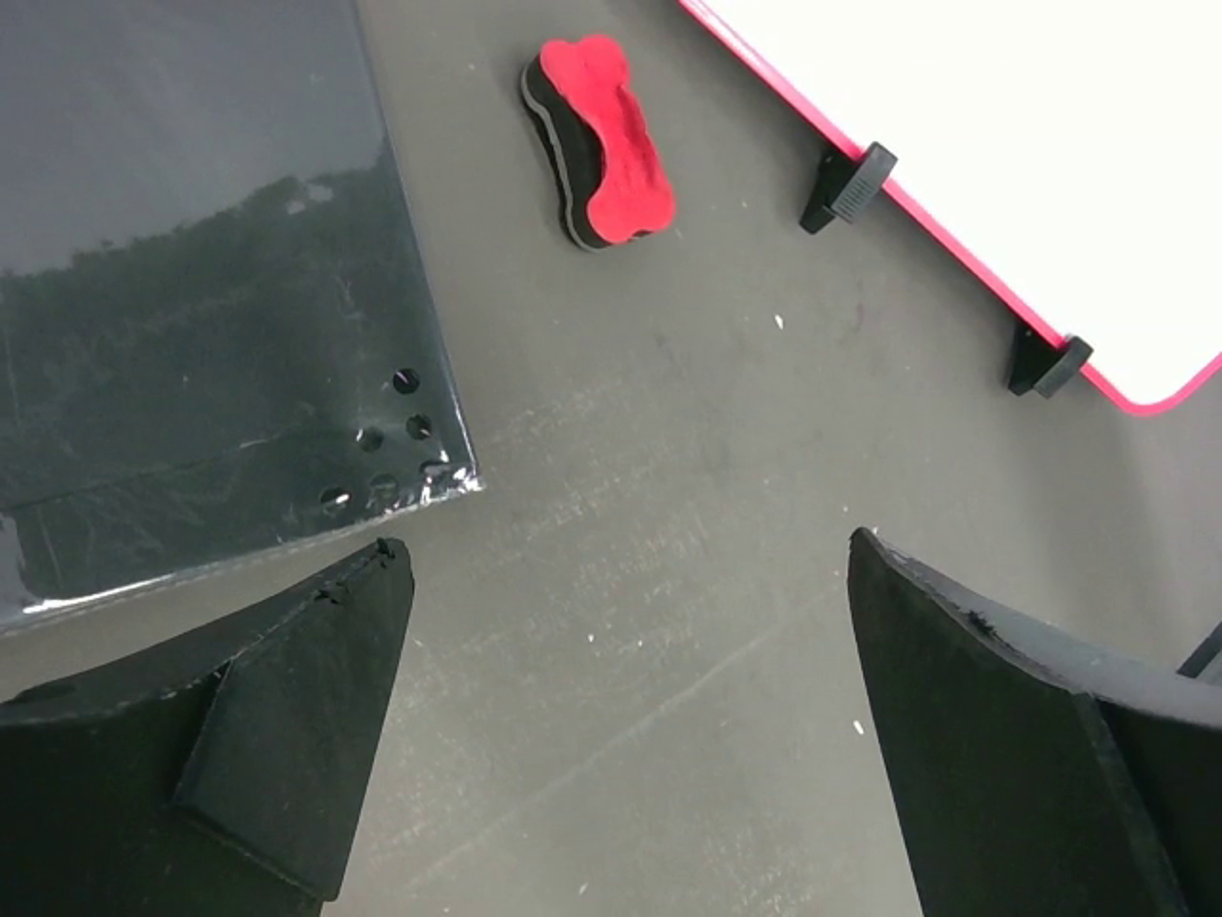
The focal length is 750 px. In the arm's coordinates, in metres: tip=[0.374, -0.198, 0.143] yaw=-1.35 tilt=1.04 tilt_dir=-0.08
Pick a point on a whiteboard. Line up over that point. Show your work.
Whiteboard: pixel (1054, 128)
Where the gripper would land: (468, 545)
Error right in the picture ≈ 0.236 m
Error up in the picture ≈ 0.177 m
Picture right, in the arm's axes = (cos(yaw), sin(yaw)) = (cos(-1.35), sin(-1.35)) = (0.219, -0.976)
Picture up, in the arm's axes = (-sin(yaw), cos(yaw)) = (0.976, 0.219)
Move = error right × picture right + error up × picture up = 0.236 × (0.219, -0.976) + 0.177 × (0.976, 0.219) = (0.224, -0.192) m
Target = tip + move = (0.374, -0.198) + (0.224, -0.192) = (0.598, -0.390) m
Distance to move = √(0.224² + (-0.192)²) = 0.295 m
Already lined up (within 0.02 m)? 0.295 ≥ 0.02, so no
